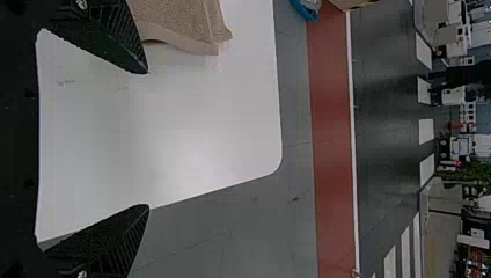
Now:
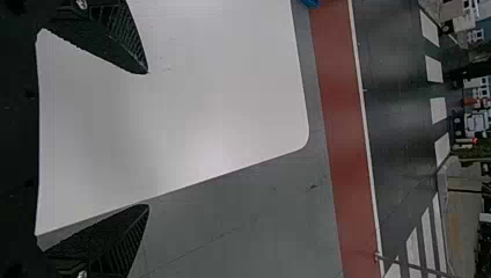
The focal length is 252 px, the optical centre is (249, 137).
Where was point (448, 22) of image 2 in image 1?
[442, 47]
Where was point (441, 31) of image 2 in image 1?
[435, 55]
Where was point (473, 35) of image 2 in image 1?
[464, 61]
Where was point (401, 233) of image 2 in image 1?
[379, 251]
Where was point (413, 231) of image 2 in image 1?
[392, 249]
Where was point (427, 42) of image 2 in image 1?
[421, 64]
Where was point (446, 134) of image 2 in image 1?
[431, 156]
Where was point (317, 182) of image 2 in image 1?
[300, 195]
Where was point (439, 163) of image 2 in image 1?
[422, 183]
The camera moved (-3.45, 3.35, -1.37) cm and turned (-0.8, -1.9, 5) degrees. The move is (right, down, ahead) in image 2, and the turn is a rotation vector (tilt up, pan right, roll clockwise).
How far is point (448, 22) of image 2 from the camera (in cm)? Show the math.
Match in image 1: (442, 47)
Lens distortion: small
Without the rotation = (442, 47) rotated by (0.8, 1.9, -5) degrees = (448, 23)
Shift in y = 23 − 22 = 1 px, too small to triangulate
Estimated depth ≈ 705.0 cm
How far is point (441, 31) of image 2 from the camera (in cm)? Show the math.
Match in image 1: (435, 55)
Lens distortion: small
Without the rotation = (435, 55) rotated by (0.8, 1.9, -5) degrees = (441, 32)
Shift in y = 32 − 31 = 1 px, too small to triangulate
Estimated depth ≈ 713.2 cm
